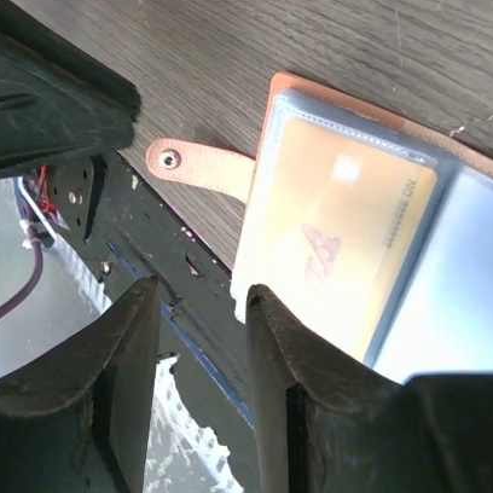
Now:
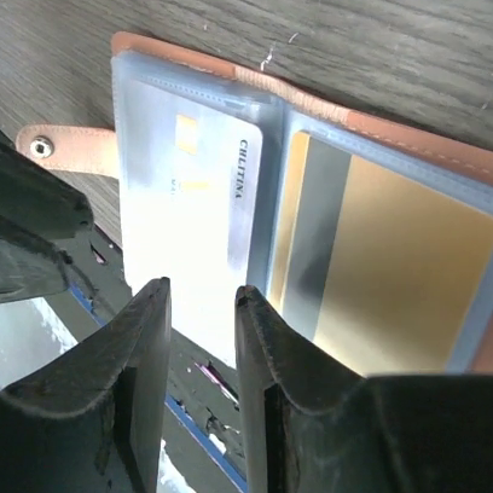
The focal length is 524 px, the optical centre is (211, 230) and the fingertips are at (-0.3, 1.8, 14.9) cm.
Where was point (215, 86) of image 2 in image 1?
[389, 135]
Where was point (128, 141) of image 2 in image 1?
[271, 169]
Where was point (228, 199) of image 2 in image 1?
[385, 228]
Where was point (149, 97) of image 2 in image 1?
[309, 133]
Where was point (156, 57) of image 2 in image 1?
[320, 99]
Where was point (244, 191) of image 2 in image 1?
[403, 223]
